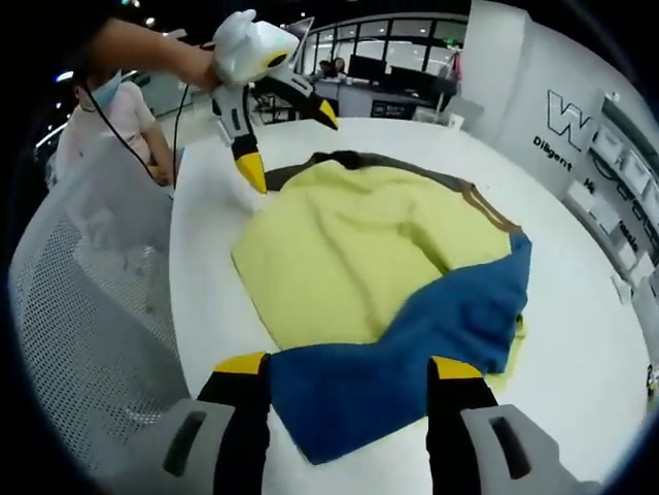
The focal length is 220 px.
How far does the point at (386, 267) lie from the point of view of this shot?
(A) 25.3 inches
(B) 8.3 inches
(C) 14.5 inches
B
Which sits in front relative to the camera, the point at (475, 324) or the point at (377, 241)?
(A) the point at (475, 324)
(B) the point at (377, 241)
A
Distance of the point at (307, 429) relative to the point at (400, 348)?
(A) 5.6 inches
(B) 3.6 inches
B
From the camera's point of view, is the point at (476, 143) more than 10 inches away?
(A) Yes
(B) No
A
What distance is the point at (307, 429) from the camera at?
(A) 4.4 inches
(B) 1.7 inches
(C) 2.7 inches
A
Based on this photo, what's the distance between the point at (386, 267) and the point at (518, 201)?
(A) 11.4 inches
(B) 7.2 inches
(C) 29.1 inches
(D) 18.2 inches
D
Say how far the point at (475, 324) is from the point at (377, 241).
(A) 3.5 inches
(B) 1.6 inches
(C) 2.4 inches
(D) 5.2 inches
D
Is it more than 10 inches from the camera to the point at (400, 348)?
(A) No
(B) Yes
A
